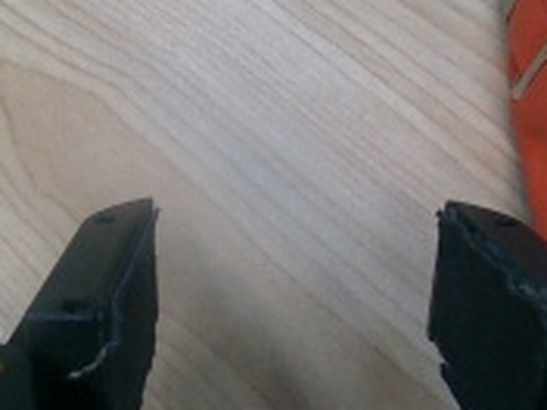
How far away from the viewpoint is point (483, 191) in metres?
0.14

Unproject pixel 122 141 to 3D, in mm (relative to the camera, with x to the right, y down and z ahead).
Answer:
(-31, -13, 136)

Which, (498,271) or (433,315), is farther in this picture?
(433,315)

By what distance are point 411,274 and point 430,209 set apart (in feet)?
0.05

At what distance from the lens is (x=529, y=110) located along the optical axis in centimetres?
12.8

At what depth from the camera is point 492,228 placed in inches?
3.52

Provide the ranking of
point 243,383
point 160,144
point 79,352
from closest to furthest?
point 79,352, point 243,383, point 160,144

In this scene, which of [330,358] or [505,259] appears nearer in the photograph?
[505,259]

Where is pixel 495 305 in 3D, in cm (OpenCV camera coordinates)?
(2.6, 1.2, 8.1)

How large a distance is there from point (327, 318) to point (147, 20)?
0.255ft

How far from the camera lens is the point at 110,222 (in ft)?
0.30

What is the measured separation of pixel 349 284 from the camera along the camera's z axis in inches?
4.93

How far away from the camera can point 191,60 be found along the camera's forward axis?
0.479ft

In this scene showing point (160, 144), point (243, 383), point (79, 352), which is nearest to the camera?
point (79, 352)

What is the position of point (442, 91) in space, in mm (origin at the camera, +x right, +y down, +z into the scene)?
(35, -24, 145)

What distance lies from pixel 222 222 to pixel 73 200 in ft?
0.10

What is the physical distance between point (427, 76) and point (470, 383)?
7.9 cm

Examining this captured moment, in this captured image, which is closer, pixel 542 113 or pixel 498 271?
pixel 498 271

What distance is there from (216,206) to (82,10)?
2.29 inches

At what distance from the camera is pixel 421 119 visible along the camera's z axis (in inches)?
5.59

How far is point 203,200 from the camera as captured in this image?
0.13 m

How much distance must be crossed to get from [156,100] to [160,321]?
0.05 metres

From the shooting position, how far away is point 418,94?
0.14 m
